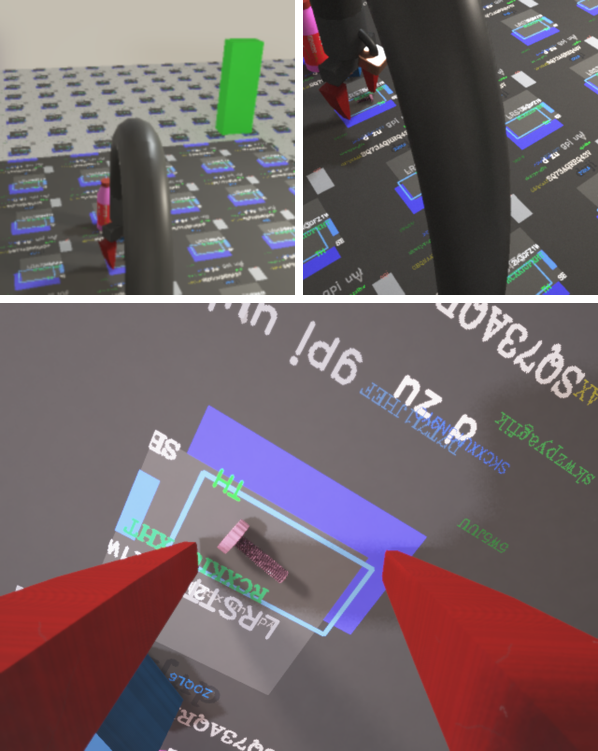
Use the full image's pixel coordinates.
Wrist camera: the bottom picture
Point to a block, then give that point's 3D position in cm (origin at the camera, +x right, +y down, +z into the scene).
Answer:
(140, 713), at (-6.8, 8.0, 12.5)

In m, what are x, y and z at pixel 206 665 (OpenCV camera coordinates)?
(-0.045, 0.068, 0.143)

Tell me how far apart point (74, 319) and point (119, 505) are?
0.065m

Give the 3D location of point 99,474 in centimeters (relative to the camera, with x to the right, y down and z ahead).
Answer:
(-7.9, -2.1, 11.6)

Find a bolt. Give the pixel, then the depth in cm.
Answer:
(252, 552), 11.4 cm

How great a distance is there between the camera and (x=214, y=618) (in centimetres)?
13.4

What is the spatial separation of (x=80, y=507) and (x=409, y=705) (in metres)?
0.176

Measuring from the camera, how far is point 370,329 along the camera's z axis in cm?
9.7

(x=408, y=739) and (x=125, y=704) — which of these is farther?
(x=408, y=739)

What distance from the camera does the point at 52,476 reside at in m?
0.117

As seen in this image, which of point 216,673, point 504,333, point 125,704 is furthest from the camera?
point 216,673

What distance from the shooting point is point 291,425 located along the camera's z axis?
107 mm

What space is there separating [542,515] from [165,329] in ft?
0.508

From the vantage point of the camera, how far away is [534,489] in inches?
4.37

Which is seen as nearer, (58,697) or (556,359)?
(58,697)

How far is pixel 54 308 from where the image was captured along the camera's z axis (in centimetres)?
9.9

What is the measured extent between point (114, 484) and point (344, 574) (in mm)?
101

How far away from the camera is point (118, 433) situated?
111 millimetres

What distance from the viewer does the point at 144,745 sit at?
121 millimetres
